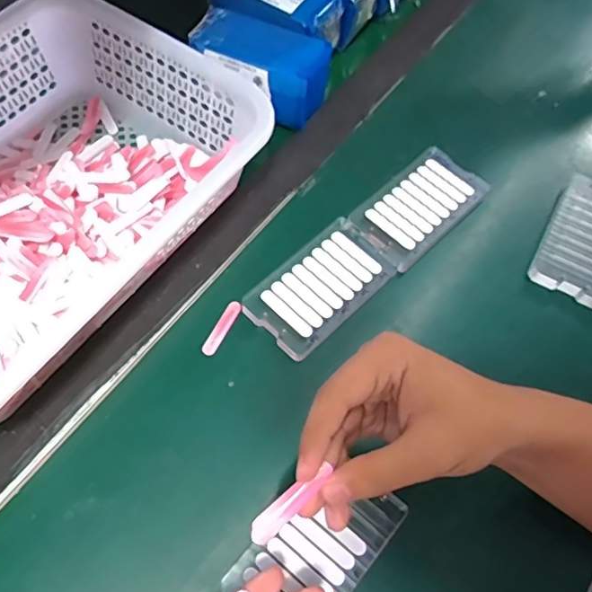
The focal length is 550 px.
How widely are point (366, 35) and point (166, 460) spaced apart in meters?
0.507

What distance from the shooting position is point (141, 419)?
0.390 m

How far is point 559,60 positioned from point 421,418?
1.774ft

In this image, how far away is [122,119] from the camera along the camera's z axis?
549 millimetres

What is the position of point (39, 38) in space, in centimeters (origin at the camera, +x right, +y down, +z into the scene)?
(-23.4, -23.3, 51.0)

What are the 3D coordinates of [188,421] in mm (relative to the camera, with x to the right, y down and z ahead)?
(-80, 93, 393)

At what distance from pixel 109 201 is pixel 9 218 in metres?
0.080

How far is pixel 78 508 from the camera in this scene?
1.164 ft

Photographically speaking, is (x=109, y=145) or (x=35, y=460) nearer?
(x=35, y=460)

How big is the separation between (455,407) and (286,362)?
0.554 ft

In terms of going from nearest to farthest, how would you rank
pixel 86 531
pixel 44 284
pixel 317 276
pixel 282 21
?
1. pixel 86 531
2. pixel 44 284
3. pixel 317 276
4. pixel 282 21

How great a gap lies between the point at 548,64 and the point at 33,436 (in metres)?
0.643

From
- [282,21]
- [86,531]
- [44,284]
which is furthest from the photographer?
[282,21]

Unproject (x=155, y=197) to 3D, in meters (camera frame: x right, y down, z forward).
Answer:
(-0.120, -0.083, 0.473)

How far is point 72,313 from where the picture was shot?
1.248ft

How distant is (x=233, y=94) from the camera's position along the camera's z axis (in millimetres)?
470

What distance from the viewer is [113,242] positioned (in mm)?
419

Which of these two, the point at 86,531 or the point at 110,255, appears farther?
the point at 110,255

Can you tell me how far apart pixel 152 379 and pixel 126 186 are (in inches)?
6.63

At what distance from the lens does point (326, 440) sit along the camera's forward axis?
27.3 cm

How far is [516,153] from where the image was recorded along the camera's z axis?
56.8 centimetres

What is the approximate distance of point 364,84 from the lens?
598 mm
